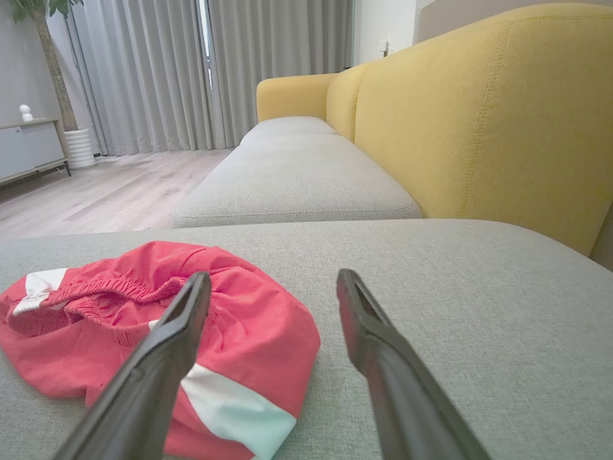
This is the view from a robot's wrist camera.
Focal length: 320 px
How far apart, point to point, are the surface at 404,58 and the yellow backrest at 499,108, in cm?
52.5 centimeters
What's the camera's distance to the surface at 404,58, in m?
0.996 meters
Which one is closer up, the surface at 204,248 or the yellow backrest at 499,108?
The surface at 204,248
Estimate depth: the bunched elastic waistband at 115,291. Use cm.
22.6 centimeters
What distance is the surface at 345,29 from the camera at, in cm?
336.7 centimeters
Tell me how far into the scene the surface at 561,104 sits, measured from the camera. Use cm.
55.6 centimeters
